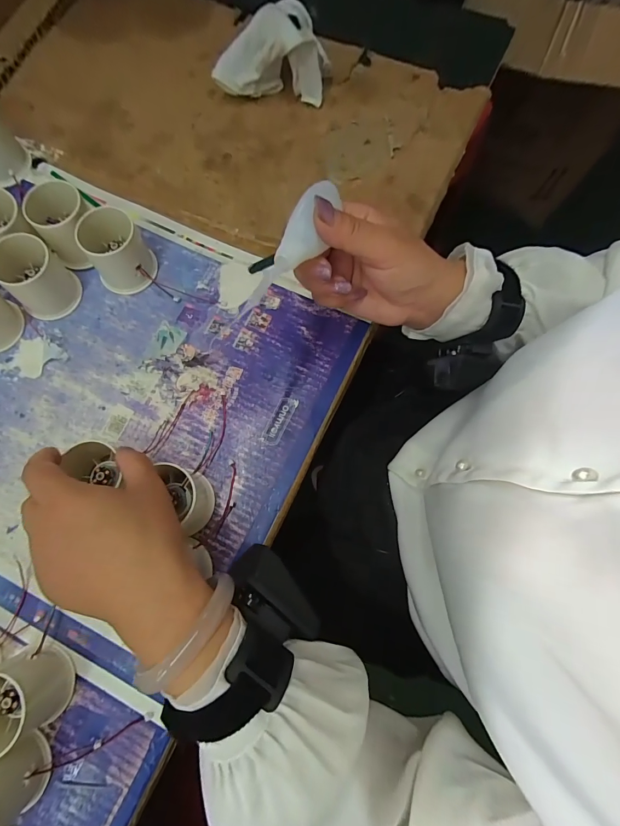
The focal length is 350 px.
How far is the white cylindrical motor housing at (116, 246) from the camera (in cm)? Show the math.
Edge pixels: (91, 208), (143, 290)
Actual size ≈ 9.0 cm
Apparent size = √((143 - 91)² + (290 - 208)²) = 97 px
Distance from the camera = focal length × actual size / apparent size = 350 × 9.0 / 97 = 32.5 cm
